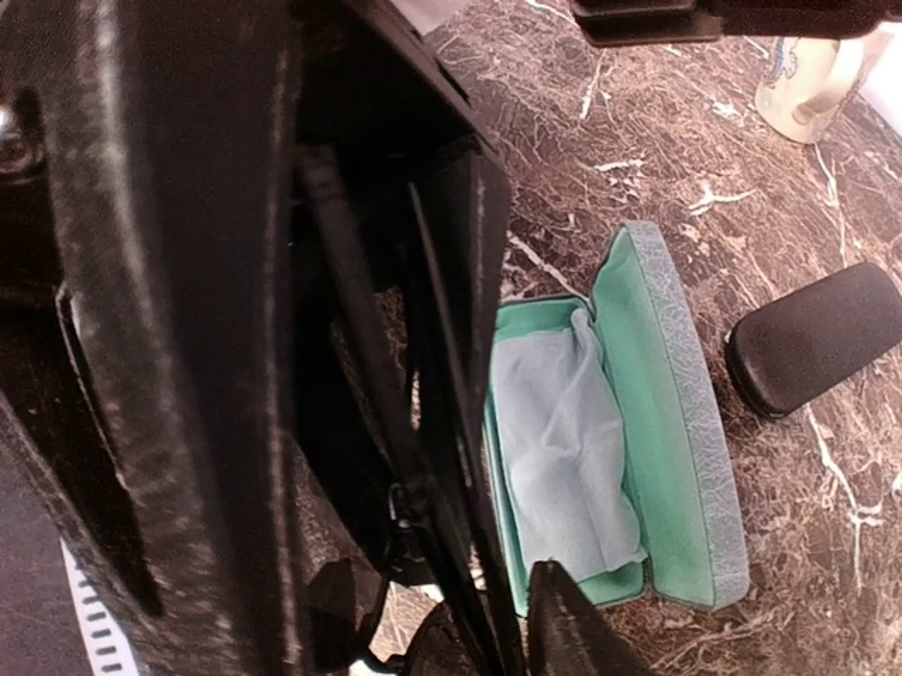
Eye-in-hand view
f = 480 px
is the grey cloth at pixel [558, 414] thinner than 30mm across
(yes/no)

No.

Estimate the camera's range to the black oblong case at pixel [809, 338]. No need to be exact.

21cm.

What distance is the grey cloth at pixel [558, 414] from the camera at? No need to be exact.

24cm.

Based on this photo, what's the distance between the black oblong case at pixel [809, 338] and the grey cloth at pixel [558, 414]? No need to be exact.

15cm.

